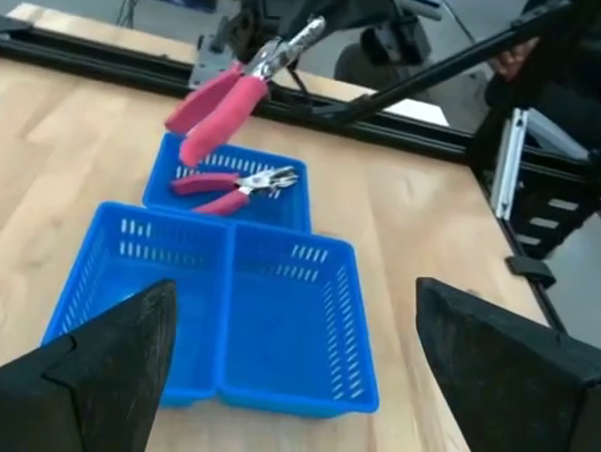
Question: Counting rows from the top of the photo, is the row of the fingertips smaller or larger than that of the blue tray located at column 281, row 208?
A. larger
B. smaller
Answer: A

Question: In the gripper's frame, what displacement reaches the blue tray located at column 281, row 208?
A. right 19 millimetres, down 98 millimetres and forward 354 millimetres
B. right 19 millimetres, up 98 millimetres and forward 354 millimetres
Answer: A

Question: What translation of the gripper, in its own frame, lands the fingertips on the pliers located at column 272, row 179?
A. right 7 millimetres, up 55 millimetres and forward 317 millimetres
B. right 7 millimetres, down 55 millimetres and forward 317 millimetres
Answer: B

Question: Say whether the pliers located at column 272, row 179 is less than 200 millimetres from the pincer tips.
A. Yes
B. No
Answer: B

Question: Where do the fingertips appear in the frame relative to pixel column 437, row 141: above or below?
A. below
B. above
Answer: A

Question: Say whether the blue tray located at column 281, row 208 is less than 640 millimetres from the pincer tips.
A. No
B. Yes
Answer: B

